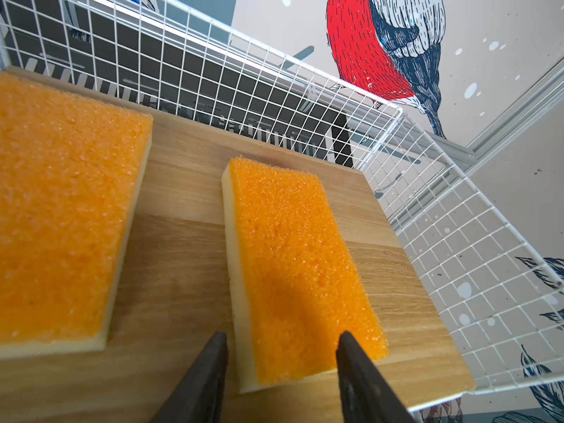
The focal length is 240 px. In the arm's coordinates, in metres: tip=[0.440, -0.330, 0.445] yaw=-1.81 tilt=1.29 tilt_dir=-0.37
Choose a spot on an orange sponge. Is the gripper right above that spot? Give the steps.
Orange sponge: at (46, 152)
Spot straight below the gripper: (278, 343)
Offset right in the image ≈ -0.109 m
Offset up in the image ≈ 0.056 m
Image right, in the arm's axes = (cos(yaw), sin(yaw)) = (cos(-1.81), sin(-1.81)) = (-0.237, -0.972)
Image up, in the arm's axes = (-sin(yaw), cos(yaw)) = (0.972, -0.237)
Move = offset right × image right + offset up × image up = -0.109 × (-0.237, -0.972) + 0.056 × (0.972, -0.237) = (0.080, 0.093) m
New position = tip + move = (0.440, -0.330) + (0.080, 0.093) = (0.520, -0.237) m
Distance to move = √(0.080² + 0.093²) = 0.123 m
Lined up (within 0.02 m)? 0.123 ≥ 0.02, so no
